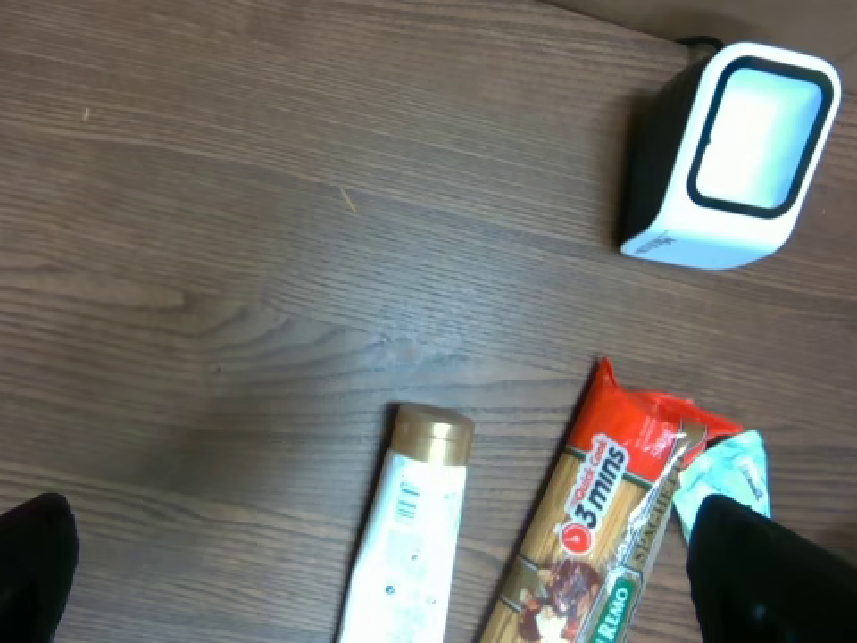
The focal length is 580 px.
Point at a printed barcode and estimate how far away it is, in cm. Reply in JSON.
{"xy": [409, 492], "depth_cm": 34.2}
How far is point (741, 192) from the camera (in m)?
0.346
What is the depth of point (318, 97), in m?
0.385
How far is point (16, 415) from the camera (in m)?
0.351
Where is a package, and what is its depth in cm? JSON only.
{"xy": [643, 431], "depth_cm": 36.1}
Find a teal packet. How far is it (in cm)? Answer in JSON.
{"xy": [725, 472], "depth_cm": 37.8}
